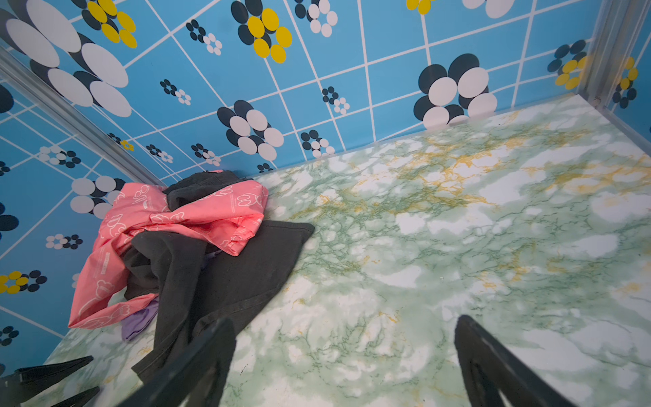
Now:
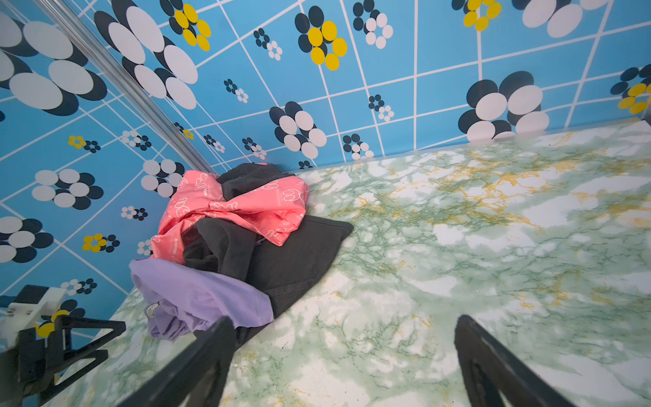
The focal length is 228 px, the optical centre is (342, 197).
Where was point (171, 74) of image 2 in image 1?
[95, 78]
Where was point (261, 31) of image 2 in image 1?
[195, 22]
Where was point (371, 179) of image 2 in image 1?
[332, 176]
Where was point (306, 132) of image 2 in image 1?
[261, 133]
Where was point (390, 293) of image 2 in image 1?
[355, 293]
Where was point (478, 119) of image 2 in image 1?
[432, 105]
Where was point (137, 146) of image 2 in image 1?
[62, 163]
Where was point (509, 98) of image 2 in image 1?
[458, 82]
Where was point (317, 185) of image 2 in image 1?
[277, 188]
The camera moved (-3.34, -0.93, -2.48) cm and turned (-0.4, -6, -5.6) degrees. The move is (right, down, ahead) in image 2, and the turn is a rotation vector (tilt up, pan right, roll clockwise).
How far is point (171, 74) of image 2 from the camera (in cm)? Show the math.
In image 1: (95, 78)
Lens distortion: small, but non-square pixels can throw off triangulation
Depth: about 64.9 cm
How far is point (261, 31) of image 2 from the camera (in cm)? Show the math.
In image 1: (195, 22)
Lens distortion: small, but non-square pixels can throw off triangulation
Depth: about 50.3 cm
